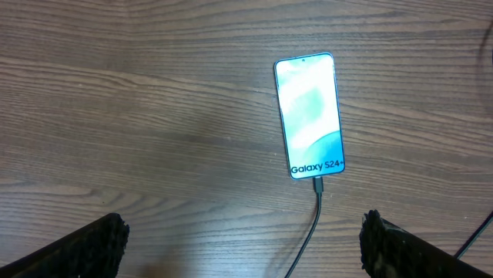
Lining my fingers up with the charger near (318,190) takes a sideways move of 0.097 metres right.
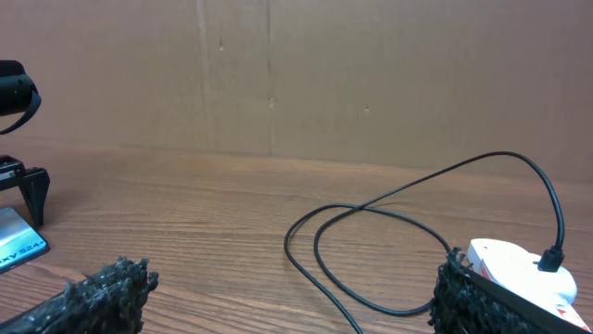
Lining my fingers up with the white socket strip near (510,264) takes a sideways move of 0.204 metres right.
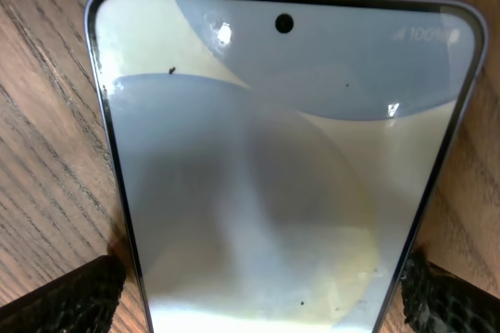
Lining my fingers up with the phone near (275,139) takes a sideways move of 0.003 metres right.
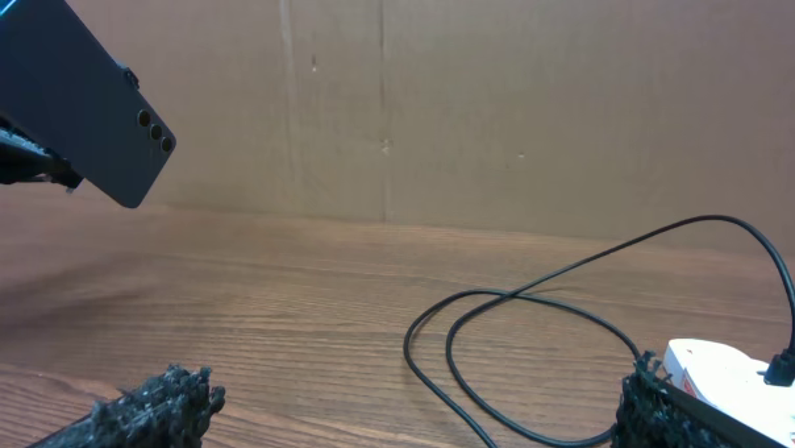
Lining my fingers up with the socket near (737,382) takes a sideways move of 0.207 metres right.
